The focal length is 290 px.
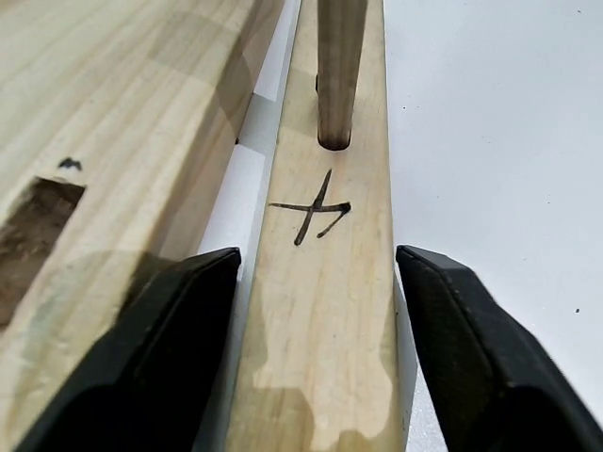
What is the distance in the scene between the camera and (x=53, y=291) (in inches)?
2.90

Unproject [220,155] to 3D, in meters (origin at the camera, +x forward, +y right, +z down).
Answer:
(0.122, -0.039, -0.036)

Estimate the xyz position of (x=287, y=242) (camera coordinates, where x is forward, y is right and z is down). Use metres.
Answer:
(0.091, -0.008, 0.001)

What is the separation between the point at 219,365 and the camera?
0.307 feet

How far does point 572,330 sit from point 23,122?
207 millimetres

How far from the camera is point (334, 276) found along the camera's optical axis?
8.6 centimetres

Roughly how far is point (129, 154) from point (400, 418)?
11.1 centimetres

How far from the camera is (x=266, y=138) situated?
139 millimetres

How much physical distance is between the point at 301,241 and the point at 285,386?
1.63 inches

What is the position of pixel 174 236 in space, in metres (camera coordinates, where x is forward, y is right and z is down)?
(0.095, -0.045, -0.001)

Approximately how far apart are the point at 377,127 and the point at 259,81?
0.266 ft

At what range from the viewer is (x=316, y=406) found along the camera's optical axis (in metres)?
0.071

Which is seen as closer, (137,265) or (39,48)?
(137,265)

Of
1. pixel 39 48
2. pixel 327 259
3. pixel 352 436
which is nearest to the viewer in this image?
pixel 352 436

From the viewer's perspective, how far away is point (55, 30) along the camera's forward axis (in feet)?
0.399

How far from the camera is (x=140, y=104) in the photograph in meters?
0.103

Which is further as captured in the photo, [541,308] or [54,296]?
[541,308]

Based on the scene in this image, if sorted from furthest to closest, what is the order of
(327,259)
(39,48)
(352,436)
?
1. (39,48)
2. (327,259)
3. (352,436)

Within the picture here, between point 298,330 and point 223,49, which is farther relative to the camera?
point 223,49

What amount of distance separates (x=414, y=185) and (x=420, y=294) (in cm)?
6.0

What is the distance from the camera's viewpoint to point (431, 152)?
5.31 inches

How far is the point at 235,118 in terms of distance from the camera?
13.2 centimetres
